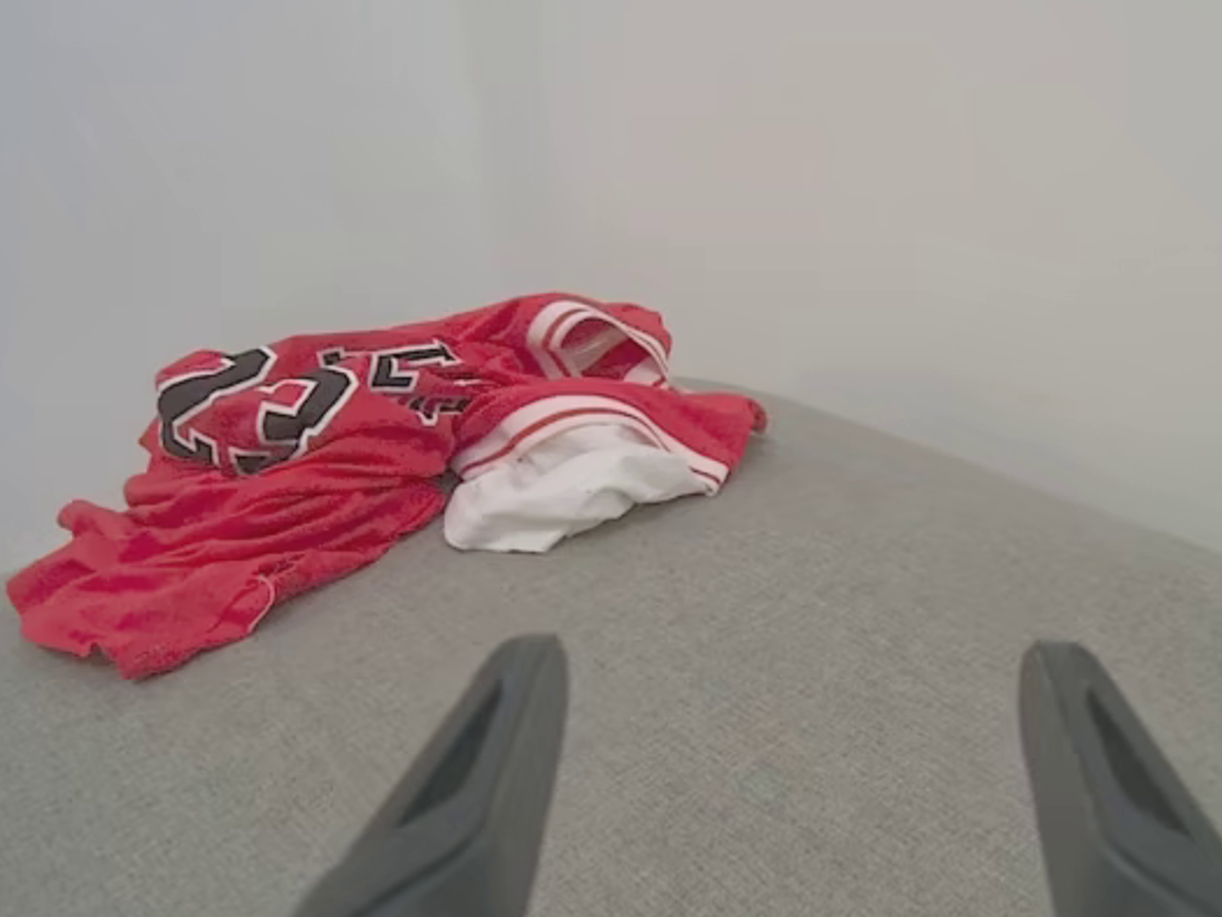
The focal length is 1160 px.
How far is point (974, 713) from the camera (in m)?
0.353
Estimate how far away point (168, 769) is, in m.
0.358
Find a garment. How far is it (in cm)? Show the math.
Pixel: (515, 396)
Edge pixels: (52, 552), (668, 354)
Size in pixels = √((668 - 52)² + (552 - 354)²) = 647 px
Physical size ≈ 27.2 cm
Depth = focal length · physical size / size in pixels = 1160 · 27.2 / 647 = 48.8 cm
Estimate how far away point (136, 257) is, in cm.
84.1
